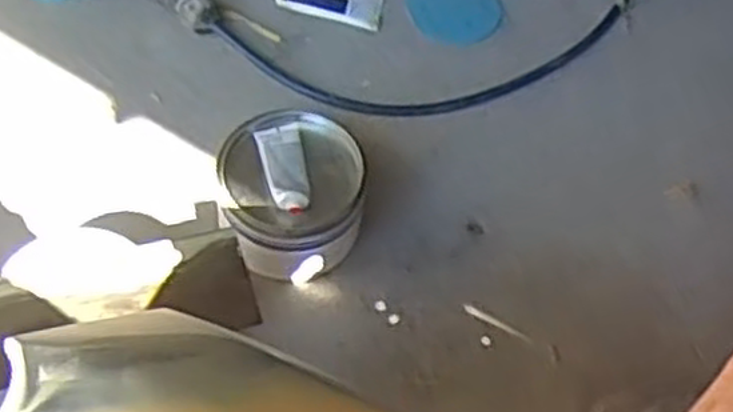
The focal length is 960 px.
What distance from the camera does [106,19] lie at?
3.532ft

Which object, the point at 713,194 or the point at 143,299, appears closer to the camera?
the point at 143,299

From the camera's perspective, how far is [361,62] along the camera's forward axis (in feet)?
3.664

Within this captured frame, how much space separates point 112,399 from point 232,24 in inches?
32.95

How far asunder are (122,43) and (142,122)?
0.100 metres

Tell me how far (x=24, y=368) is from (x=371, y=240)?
26.31 inches

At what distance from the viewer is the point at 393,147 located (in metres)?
1.054

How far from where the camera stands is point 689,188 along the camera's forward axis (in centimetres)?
107.1

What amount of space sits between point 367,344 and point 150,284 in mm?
251

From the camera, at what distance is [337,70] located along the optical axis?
1.107 m

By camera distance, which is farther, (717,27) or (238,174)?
(717,27)

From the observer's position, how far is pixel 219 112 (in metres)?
1.053

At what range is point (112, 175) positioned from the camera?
1008 mm

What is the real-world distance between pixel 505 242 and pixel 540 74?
0.225 meters

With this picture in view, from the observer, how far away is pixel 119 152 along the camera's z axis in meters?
1.025

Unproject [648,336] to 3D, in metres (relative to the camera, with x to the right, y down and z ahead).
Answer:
(0.274, 0.128, 0.965)

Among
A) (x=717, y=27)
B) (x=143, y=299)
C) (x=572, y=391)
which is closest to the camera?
(x=143, y=299)

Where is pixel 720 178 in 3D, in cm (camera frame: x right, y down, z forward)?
(38.4, -3.1, 108.2)

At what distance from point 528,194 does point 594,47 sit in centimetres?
22.8

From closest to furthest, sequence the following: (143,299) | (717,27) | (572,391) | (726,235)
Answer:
(143,299) → (572,391) → (726,235) → (717,27)

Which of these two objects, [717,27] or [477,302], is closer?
[477,302]

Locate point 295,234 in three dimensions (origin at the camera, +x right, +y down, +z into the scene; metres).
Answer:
(-0.067, 0.026, 0.903)

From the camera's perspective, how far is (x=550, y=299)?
3.266ft
